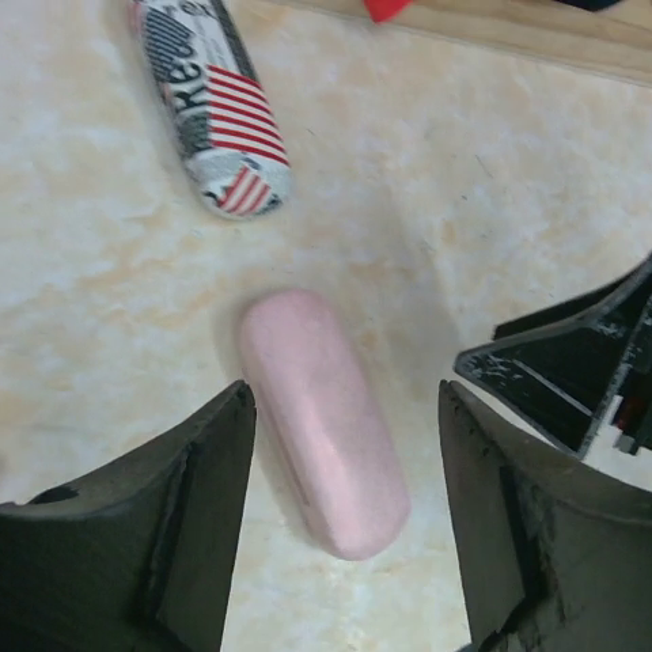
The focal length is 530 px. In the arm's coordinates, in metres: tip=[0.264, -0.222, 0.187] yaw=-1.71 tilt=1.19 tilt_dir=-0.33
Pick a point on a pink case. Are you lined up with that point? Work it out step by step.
Pink case: pixel (317, 404)
Going straight down, the gripper lands at: (221, 437)
Gap right in the picture ≈ 0.043 m
Gap up in the picture ≈ 0.017 m
Picture right, in the arm's axes = (cos(yaw), sin(yaw)) = (cos(-1.71), sin(-1.71)) = (-0.139, -0.990)
Picture up, in the arm's axes = (-sin(yaw), cos(yaw)) = (0.990, -0.139)
Move = gap right × picture right + gap up × picture up = 0.043 × (-0.139, -0.990) + 0.017 × (0.990, -0.139) = (0.011, -0.045) m
Goal = tip + move = (0.264, -0.222) + (0.011, -0.045) = (0.275, -0.267) m
Length of the move = √(0.011² + (-0.045)²) = 0.046 m
Lined up (within 0.02 m)? 0.046 ≥ 0.02, so no
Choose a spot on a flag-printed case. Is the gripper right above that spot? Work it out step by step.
Flag-printed case: pixel (230, 141)
Going straight down, the gripper lands at: (221, 437)
Gap right in the picture ≈ -0.015 m
Gap up in the picture ≈ 0.163 m
Picture right, in the arm's axes = (cos(yaw), sin(yaw)) = (cos(-1.71), sin(-1.71)) = (-0.139, -0.990)
Picture up, in the arm's axes = (-sin(yaw), cos(yaw)) = (0.990, -0.139)
Move = gap right × picture right + gap up × picture up = -0.015 × (-0.139, -0.990) + 0.163 × (0.990, -0.139) = (0.163, -0.008) m
Goal = tip + move = (0.264, -0.222) + (0.163, -0.008) = (0.427, -0.230) m
Length of the move = √(0.163² + (-0.008)²) = 0.163 m
Lined up (within 0.02 m)? 0.163 ≥ 0.02, so no
